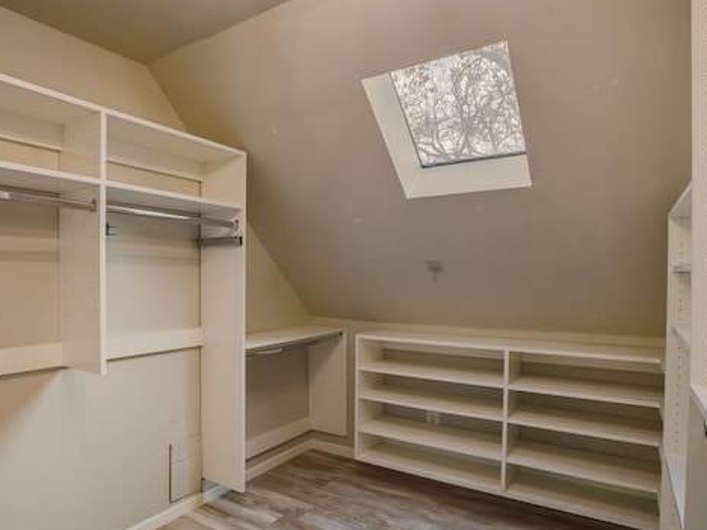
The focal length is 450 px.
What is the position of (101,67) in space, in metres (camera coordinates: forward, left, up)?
(2.35, 1.26, 0.99)

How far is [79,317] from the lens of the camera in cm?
195

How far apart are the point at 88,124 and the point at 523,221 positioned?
2.03 m

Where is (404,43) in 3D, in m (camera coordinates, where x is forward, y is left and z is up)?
(1.88, -0.21, 0.90)

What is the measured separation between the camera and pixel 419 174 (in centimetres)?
252

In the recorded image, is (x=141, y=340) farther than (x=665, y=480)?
Yes

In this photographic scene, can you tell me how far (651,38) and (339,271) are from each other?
2074 millimetres

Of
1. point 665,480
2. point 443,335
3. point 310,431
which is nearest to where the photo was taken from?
point 665,480

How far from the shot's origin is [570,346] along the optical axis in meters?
2.55

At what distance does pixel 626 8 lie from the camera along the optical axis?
1.51 metres

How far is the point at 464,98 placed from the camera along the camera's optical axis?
230cm

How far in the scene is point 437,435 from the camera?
2889mm

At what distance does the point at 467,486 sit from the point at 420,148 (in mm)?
2008

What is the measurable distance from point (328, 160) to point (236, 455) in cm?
171

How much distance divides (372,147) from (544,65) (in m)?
0.86

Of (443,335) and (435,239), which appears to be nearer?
(435,239)

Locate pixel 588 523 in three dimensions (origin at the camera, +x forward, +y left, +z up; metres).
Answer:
(2.41, -1.30, -1.43)

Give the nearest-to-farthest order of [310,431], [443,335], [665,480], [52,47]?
[665,480] < [52,47] < [443,335] < [310,431]

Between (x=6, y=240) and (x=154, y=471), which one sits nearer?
(x=6, y=240)

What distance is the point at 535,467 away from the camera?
2.46m

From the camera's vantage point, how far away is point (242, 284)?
2.49 meters

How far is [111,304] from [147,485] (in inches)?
39.1

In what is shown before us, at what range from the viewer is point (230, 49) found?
2211mm
